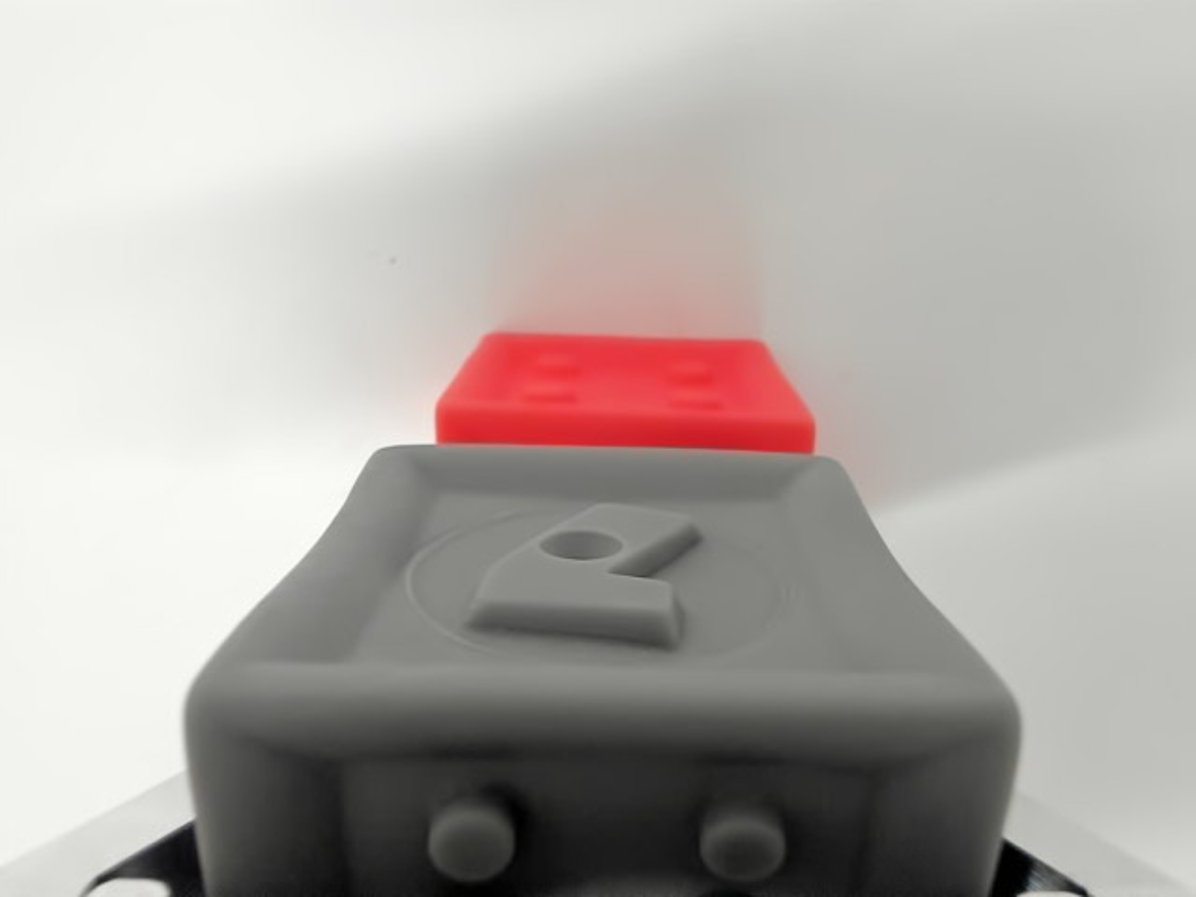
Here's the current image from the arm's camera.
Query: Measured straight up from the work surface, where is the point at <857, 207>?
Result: It's 0.0 cm up.
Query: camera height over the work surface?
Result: It's 18.1 cm up.
